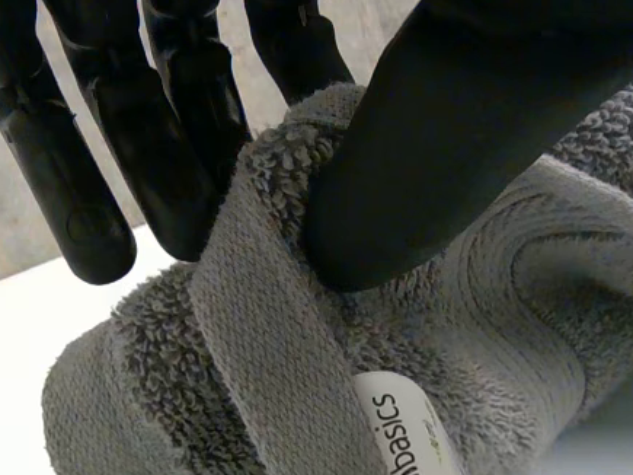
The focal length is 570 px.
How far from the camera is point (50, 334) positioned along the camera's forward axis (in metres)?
0.447

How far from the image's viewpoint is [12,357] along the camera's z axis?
0.425 metres

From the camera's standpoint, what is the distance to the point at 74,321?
1.506 ft

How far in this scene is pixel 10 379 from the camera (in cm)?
39.7

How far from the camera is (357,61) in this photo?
0.666 meters

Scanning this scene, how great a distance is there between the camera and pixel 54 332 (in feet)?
1.471

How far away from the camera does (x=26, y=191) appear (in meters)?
0.595
